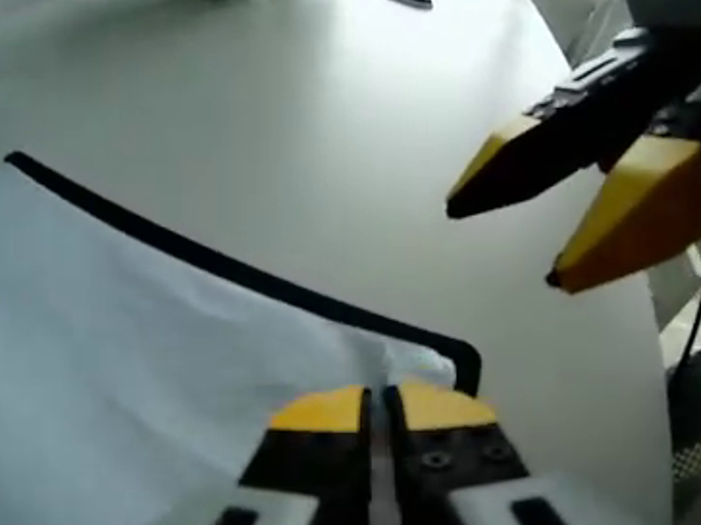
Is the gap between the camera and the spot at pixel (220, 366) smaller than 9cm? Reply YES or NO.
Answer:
NO
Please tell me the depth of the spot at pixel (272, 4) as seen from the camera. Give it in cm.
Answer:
53.9
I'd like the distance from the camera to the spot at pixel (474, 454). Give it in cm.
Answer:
7.9
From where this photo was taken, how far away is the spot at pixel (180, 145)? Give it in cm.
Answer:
23.3
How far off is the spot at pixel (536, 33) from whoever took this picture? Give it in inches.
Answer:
25.5
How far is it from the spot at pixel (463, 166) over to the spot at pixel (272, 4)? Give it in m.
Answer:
0.492
